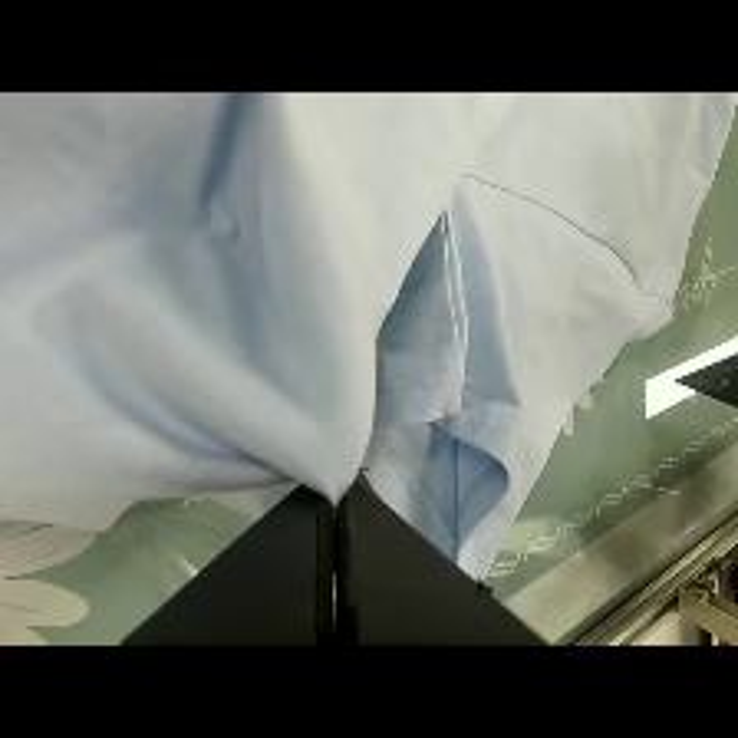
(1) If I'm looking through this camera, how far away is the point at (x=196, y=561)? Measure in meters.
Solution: Along the camera's viewing axis, the point at (x=196, y=561) is 0.285 m out.
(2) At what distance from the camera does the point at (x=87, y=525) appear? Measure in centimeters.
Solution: The z-distance from the camera to the point at (x=87, y=525) is 24.7 cm.
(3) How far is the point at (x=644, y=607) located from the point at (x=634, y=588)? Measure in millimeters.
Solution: A string stretched from the point at (x=644, y=607) to the point at (x=634, y=588) would measure 14 mm.
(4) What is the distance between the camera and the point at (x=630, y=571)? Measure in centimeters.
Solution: The point at (x=630, y=571) sits 49.9 cm from the camera.
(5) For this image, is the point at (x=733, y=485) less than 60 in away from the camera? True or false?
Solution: true
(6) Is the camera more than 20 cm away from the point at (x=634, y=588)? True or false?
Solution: true
